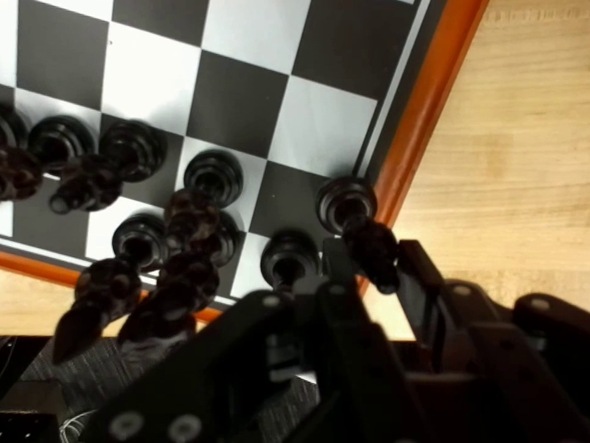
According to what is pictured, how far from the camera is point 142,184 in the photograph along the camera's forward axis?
0.724ft

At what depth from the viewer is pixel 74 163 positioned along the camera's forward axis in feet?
0.55

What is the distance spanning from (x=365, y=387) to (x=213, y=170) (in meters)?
0.14

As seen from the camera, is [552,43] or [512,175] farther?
[512,175]

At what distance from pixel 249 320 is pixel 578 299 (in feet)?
0.73

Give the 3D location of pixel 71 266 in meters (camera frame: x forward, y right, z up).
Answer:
(0.244, -0.121, -0.025)

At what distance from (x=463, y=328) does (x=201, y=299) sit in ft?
0.34

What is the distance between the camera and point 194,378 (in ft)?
0.30

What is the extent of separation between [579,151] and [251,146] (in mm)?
159

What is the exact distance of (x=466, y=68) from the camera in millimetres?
207

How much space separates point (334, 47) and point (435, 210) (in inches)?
3.93

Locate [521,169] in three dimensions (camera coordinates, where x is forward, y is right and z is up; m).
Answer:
(0.225, 0.113, 0.026)

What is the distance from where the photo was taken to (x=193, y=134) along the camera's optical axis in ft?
0.68

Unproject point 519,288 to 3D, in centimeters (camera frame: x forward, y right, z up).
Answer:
(25.3, 12.6, -3.7)

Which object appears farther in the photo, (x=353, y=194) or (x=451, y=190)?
(x=451, y=190)

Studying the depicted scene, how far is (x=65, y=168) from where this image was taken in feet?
0.55

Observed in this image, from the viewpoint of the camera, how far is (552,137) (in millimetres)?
217

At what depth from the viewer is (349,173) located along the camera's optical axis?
210 millimetres

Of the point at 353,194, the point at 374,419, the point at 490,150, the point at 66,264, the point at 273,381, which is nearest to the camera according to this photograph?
the point at 374,419

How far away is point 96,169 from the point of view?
16.6 cm

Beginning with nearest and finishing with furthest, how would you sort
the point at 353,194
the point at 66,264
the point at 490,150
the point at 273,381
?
1. the point at 273,381
2. the point at 353,194
3. the point at 490,150
4. the point at 66,264

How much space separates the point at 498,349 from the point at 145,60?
177 millimetres

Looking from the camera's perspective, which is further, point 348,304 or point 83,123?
point 83,123
